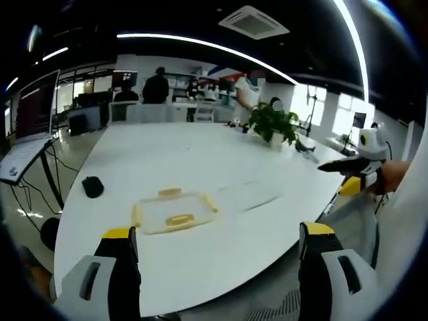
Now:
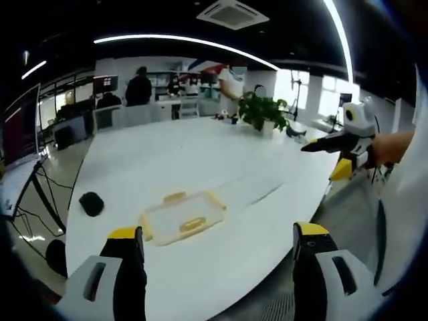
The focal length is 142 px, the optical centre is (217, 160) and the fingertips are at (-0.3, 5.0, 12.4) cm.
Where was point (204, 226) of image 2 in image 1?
[192, 223]
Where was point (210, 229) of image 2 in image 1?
[198, 227]
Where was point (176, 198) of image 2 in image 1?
[170, 194]
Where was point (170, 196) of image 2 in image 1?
[165, 191]
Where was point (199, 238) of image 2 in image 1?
[184, 234]
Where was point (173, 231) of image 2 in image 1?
[161, 223]
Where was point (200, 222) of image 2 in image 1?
[188, 219]
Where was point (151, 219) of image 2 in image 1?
[143, 209]
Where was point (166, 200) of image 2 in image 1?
[160, 194]
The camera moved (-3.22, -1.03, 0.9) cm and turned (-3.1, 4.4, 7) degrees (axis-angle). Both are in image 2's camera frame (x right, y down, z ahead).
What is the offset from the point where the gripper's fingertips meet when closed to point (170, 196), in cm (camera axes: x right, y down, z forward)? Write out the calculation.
In image 1: (165, 191)
Lens distortion: small
Corrected for the turn = (165, 191) rotated by (3.1, -4.4, -7) degrees = (157, 191)
Disparity in x = 157 - 170 = -13 px
Pixels from centre = 157 - 217 = -60 px
Depth = (focal length · move right - pixels from centre · move ahead) / disparity = (142 · (-3.22) - (-60) · 0.9) / (-13) = (-457.24 - (-54)) / (-13) = -403.24 / (-13) = 31.0 cm
Right of the camera ≈ -11.0 cm
Down from the camera ≈ 8.4 cm
Offset = (right, down, depth) - fingertips = (-11.0, 8.4, 31.0) - (-0.3, 5.0, 12.4) = (-10.7, 3.4, 18.6) cm
Would the fingertips close on that exact spot? no
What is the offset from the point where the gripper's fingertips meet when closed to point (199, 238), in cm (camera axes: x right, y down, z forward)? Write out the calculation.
In image 1: (184, 234)
Lens distortion: noticeable, but triangulation still works here
Corrected for the turn = (184, 234) rotated by (3.1, -4.4, -7) degrees = (182, 230)
Disparity in x = 182 - 199 = -17 px
Pixels from centre = 182 - 217 = -35 px
Depth = (focal length · move right - pixels from centre · move ahead) / disparity = (142 · (-3.22) - (-35) · 0.9) / (-17) = (-457.24 - (-31.5)) / (-17) = -425.74 / (-17) = 25.0 cm
Right of the camera ≈ -3.6 cm
Down from the camera ≈ 15.3 cm
Offset = (right, down, depth) - fingertips = (-3.6, 15.3, 25.0) - (-0.3, 5.0, 12.4) = (-3.3, 10.3, 12.6) cm
Would the fingertips close on that exact spot? no
